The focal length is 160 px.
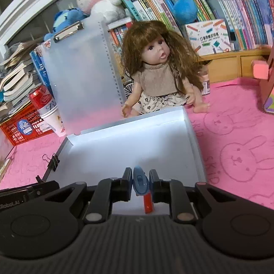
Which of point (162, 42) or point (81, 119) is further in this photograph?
point (81, 119)

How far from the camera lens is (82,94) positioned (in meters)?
0.408

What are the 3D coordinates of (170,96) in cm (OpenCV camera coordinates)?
(8.0, -9.6, 36.2)

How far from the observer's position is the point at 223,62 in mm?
345

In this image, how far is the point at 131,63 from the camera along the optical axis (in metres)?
0.325

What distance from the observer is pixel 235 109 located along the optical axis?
290 millimetres

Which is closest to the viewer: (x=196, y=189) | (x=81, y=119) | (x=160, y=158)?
(x=196, y=189)

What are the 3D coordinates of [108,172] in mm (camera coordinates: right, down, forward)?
(-51, 65, 275)

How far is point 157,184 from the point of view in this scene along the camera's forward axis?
0.314 ft

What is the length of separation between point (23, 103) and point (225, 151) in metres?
0.601

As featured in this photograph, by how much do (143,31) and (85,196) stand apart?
1.012 feet

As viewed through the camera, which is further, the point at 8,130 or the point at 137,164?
the point at 8,130

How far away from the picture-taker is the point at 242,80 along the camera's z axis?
0.349 meters

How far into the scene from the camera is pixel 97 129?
357 millimetres

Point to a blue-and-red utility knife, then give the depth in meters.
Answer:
(141, 183), 0.129 meters

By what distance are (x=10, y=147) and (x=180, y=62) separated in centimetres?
80.8

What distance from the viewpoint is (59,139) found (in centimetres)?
45.9

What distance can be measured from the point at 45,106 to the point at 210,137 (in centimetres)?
43.2
